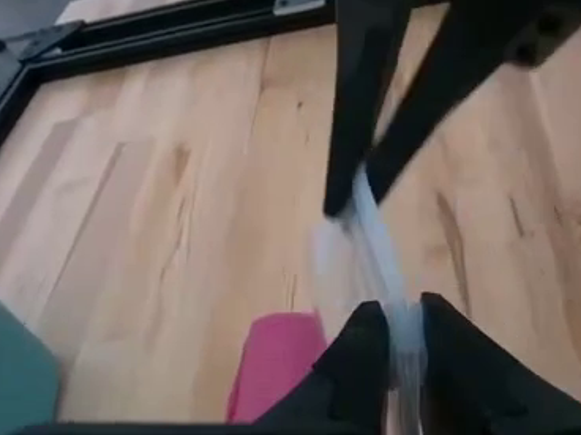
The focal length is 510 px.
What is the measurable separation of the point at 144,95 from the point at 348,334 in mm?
478

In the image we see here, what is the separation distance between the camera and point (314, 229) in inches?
13.41

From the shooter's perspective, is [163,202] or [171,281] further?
[163,202]

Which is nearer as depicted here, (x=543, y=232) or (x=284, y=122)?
(x=543, y=232)

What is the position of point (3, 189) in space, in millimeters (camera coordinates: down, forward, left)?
(-24, 488, 252)

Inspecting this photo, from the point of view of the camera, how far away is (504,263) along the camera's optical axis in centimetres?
27.9

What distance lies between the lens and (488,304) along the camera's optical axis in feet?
0.878

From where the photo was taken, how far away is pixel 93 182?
453mm

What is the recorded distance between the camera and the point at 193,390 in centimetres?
29.7

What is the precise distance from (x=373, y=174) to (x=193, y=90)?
1.292 feet

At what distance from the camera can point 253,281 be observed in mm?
332

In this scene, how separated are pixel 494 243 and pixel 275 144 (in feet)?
0.630

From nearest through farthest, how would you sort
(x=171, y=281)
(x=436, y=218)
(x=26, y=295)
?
(x=436, y=218), (x=171, y=281), (x=26, y=295)

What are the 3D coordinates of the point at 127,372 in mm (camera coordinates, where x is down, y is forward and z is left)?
(94, 320, 98)

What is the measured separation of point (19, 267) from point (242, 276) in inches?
7.49

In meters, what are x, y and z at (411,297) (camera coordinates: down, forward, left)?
(0.046, 0.288, -0.070)

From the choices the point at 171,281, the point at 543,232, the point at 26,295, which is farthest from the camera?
the point at 26,295

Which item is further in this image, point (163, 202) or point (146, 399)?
point (163, 202)

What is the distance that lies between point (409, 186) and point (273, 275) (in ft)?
0.352

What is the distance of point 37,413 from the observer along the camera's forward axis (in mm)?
295

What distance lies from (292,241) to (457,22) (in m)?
0.237

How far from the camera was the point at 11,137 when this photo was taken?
1.784 ft

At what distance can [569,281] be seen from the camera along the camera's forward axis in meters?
0.260
